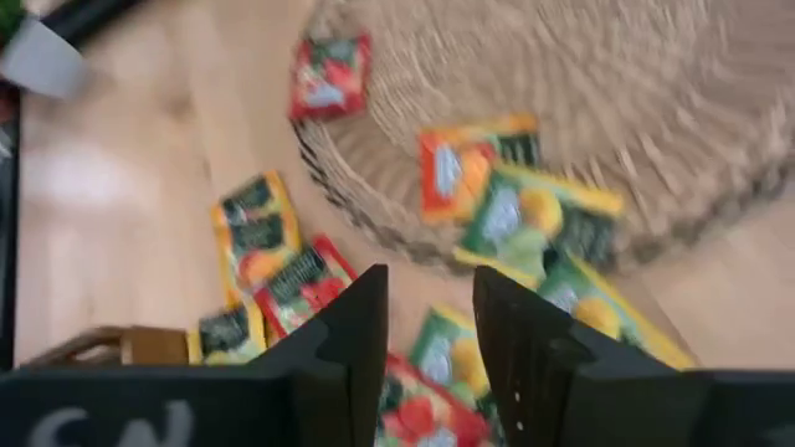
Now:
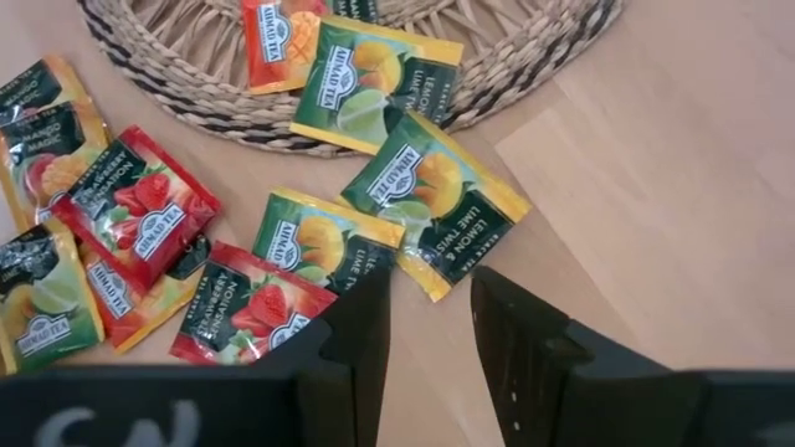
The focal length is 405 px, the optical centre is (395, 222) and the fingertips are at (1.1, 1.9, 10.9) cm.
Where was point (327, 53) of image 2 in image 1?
[494, 195]
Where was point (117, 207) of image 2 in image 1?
[302, 301]
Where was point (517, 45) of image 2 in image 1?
[680, 199]
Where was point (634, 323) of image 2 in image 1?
out of view
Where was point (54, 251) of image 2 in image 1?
[246, 327]
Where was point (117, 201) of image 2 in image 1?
[302, 296]
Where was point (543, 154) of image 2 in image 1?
[710, 311]
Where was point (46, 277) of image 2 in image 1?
[237, 347]
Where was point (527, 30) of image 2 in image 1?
[691, 185]
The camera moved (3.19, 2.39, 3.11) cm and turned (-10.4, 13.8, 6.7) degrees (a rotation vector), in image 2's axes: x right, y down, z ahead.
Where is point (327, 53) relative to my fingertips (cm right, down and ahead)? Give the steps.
Match in image 1: (494, 195)
Lens distortion: small
Corrected for the turn = (494, 195) rotated by (10.4, -13.8, -6.7) degrees = (388, 115)
Disparity in y = 115 − 53 = 62 px
Pixels from centre = 115 − 222 = -107 px
Depth = (focal length × move down − pixels from centre × move ahead) / disparity = (405 × 2.39 − (-107) × 3.11) / 62 = (967.95 − (-332.77)) / 62 = 1300.72 / 62 = 21.0 cm
Right of the camera = (x − centre x) × depth / focal length = (327 − 395) × 21.0 / 405 = -3.5 cm
Down from the camera = (y − centre y) × depth / focal length = (53 − 222) × 21.0 / 405 = -8.8 cm
From the fingertips = (right, down, depth) − fingertips = (-3.5, -8.8, 21.0) − (1.1, 1.9, 10.9) = (-4.6, -10.7, 10.1) cm
Between the fingers? no
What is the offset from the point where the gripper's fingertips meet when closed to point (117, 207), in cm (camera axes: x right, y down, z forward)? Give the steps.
Match in image 1: (302, 301)
Lens distortion: small
Corrected for the turn = (302, 301) rotated by (10.4, -13.8, -6.7) degrees = (201, 247)
Disparity in x = 201 − 117 = 84 px
Pixels from centre = 201 − 395 = -194 px
Depth = (focal length × move right − pixels from centre × move ahead) / disparity = (405 × 3.19 − (-194) × 3.11) / 84 = (1291.95 − (-603.34)) / 84 = 1895.29 / 84 = 22.6 cm
Right of the camera ≈ -15.8 cm
Down from the camera ≈ -0.8 cm
From the fingertips = (right, down, depth) − fingertips = (-15.8, -0.8, 22.6) − (1.1, 1.9, 10.9) = (-16.9, -2.7, 11.7) cm
Between the fingers? no
